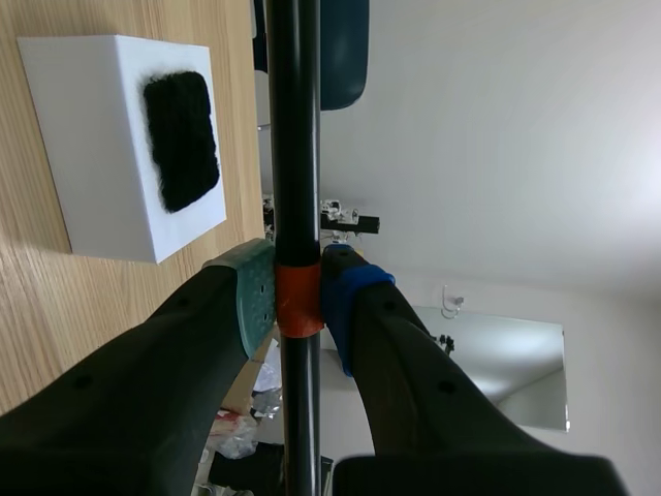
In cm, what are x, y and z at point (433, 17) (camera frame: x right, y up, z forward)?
(27.7, 65.8, 115.3)

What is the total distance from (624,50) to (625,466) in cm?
214.1

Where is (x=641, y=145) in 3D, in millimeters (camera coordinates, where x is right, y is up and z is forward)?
(1061, 350, 1388)

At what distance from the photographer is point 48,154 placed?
287 mm

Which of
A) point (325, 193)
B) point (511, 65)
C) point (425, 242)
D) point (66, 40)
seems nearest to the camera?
point (66, 40)

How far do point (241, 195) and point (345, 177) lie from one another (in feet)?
4.509

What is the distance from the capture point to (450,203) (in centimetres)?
193.4

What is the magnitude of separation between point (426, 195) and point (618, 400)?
64.92 inches

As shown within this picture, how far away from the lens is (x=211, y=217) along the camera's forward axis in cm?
36.7

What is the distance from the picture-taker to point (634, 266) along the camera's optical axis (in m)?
2.062

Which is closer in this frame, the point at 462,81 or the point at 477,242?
the point at 462,81

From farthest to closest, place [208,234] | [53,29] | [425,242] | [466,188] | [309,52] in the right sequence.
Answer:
[425,242] > [466,188] > [208,234] > [53,29] > [309,52]

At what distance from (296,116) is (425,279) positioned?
2703 mm

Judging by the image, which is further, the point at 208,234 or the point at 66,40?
the point at 208,234

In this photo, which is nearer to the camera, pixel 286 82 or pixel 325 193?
pixel 286 82

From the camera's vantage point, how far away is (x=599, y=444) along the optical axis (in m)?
2.201

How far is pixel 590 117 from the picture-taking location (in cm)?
133.6

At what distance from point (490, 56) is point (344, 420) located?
2.155 metres

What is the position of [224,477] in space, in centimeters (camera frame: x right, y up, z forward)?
(-66.5, -137.4, 236.5)

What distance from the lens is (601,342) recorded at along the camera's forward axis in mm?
2384

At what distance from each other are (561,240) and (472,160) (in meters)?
0.748

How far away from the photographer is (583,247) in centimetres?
202.3

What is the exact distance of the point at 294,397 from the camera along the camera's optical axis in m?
0.129
